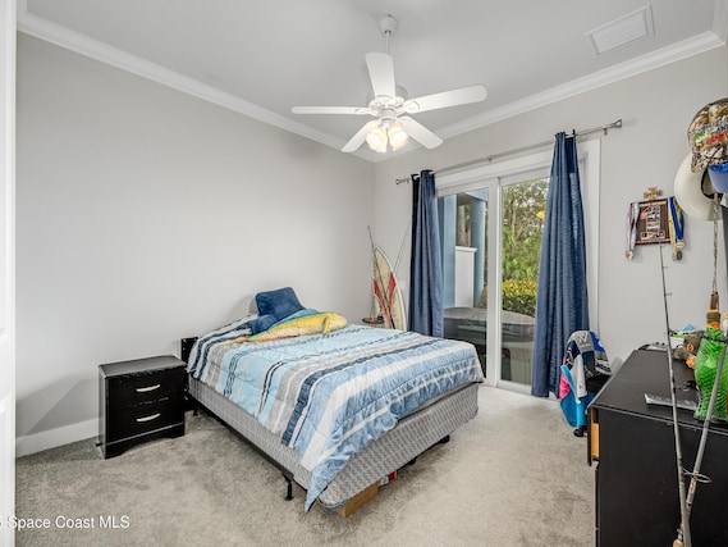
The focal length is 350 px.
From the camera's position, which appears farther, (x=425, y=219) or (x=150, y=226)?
(x=425, y=219)

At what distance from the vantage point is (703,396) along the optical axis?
1.00 metres

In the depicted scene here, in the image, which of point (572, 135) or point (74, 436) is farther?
point (572, 135)

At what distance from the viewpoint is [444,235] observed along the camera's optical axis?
4070 mm

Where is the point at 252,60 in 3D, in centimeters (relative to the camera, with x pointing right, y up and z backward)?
(-87, 166, -270)

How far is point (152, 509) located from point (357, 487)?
1047 mm

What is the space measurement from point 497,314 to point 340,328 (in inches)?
64.4

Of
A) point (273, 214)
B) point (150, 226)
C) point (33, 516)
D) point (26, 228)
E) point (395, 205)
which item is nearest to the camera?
point (33, 516)

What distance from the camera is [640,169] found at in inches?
105

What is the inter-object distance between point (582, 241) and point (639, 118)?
1.01 meters

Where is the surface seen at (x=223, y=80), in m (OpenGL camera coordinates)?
(-1.21, 1.66, -2.97)

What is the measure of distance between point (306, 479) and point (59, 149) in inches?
106

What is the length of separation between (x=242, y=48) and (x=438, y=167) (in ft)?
7.65

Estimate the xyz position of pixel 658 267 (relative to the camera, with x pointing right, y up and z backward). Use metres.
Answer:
(2.21, 0.05, -2.59)

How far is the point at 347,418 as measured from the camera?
1660 millimetres

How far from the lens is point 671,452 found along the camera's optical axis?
976 millimetres

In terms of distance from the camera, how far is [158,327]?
2832mm

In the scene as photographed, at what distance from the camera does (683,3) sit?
209 cm

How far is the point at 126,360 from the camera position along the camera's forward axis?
2.65 m

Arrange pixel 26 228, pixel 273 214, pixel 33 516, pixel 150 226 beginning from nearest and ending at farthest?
pixel 33 516
pixel 26 228
pixel 150 226
pixel 273 214

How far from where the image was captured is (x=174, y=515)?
5.59ft

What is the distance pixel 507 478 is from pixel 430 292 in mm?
2183

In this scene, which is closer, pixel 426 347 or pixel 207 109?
pixel 426 347
